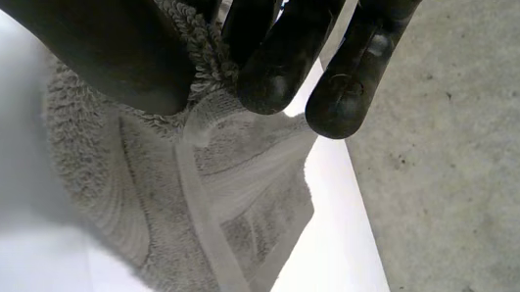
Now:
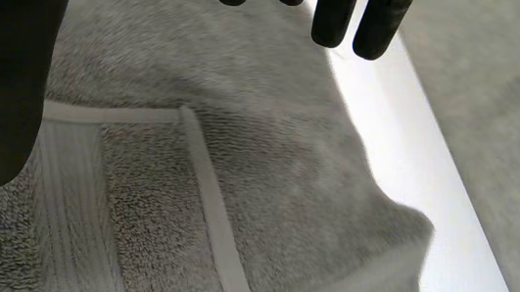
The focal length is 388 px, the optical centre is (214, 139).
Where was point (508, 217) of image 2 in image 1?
[371, 152]
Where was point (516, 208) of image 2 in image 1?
[377, 145]
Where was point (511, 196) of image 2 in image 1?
[374, 135]
